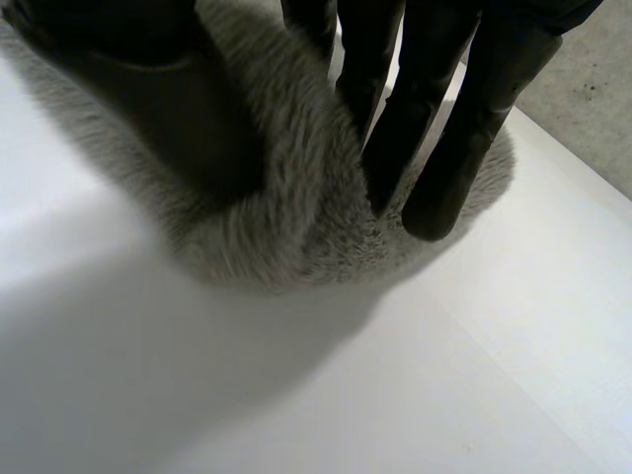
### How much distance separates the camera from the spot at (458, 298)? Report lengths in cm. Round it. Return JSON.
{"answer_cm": 25}

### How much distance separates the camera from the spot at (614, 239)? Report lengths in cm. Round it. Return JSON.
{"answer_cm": 40}

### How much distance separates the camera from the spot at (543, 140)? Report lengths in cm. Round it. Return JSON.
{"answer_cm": 53}

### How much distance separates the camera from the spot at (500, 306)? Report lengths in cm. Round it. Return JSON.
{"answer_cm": 26}

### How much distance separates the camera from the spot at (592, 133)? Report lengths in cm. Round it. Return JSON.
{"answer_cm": 56}

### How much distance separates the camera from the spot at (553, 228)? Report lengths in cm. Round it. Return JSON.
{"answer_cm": 35}

